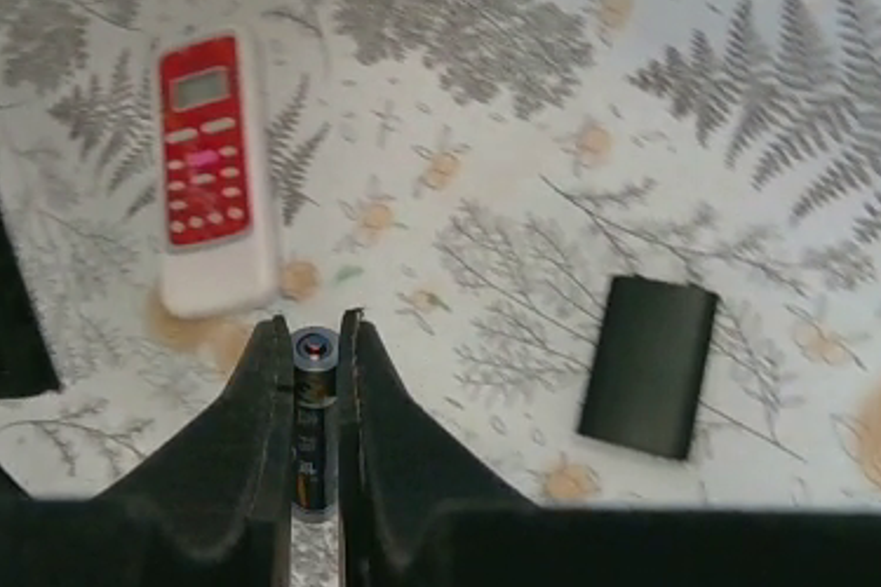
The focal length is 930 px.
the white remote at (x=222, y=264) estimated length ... 5.0 in.
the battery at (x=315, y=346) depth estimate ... 5.1 in.
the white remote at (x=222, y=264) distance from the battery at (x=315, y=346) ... 10.6 in.
